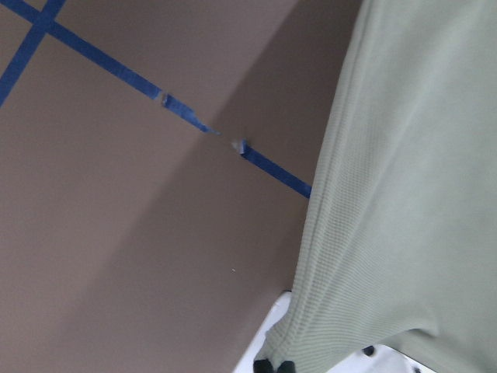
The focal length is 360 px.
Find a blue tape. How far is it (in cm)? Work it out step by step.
Pixel: (172, 102)
Edges: (164, 98), (217, 134)
Apparent span = √((217 - 164)² + (134 - 98)²) = 64 px
True span ≈ 4.8 cm
Distance = focal length × true span / apparent span = 360 × 4.8 / 64 = 27.0 cm
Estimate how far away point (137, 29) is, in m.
0.264
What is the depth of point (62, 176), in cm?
26.9
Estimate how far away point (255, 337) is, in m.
0.313
